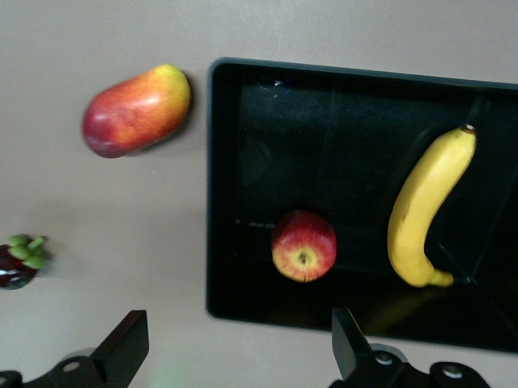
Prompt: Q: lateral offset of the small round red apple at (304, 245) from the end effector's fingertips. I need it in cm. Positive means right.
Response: 5.3

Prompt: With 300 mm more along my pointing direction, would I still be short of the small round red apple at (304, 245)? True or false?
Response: false

